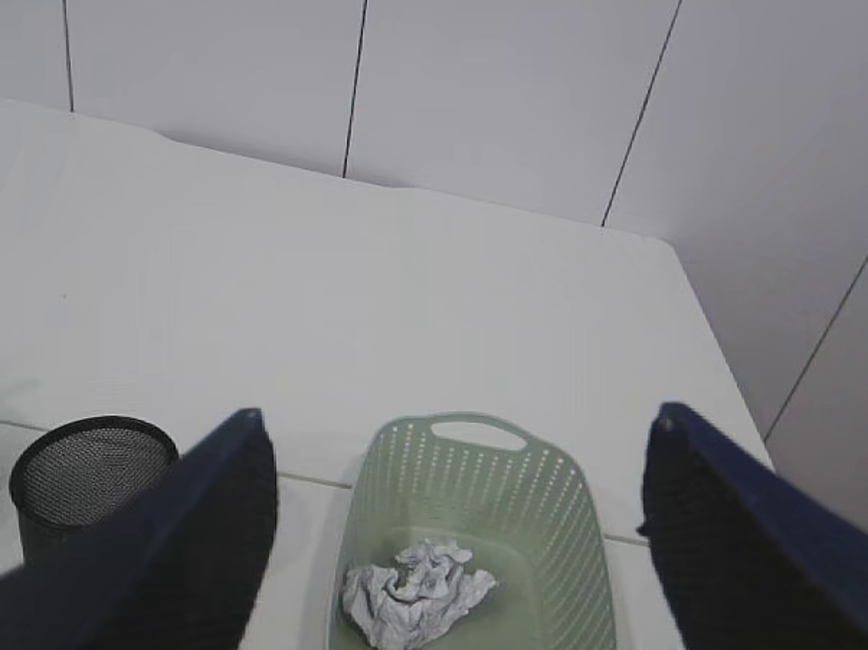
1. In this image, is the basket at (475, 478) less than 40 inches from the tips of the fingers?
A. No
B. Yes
B.
